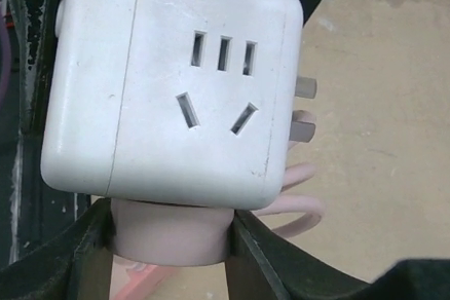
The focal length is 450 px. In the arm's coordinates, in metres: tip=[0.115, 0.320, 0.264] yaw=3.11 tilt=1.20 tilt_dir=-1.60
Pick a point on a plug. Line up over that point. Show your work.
Plug: pixel (169, 113)
Spot straight below the gripper: (170, 195)
Error right in the image ≈ 0.001 m
Error up in the image ≈ 0.007 m
Image right, in the arm's axes = (cos(yaw), sin(yaw)) = (cos(3.11), sin(3.11)) = (-1.000, 0.032)
Image up, in the arm's axes = (-sin(yaw), cos(yaw)) = (-0.032, -1.000)
Move = error right · image right + error up · image up = 0.001 · (-1.000, 0.032) + 0.007 · (-0.032, -1.000) = (-0.001, -0.007) m
Target = tip + move = (0.115, 0.320) + (-0.001, -0.007) = (0.114, 0.313) m
Distance to move = √((-0.001)² + (-0.007)²) = 0.007 m
Lined up before moving (within 0.02 m)? 0.007 < 0.02, so yes
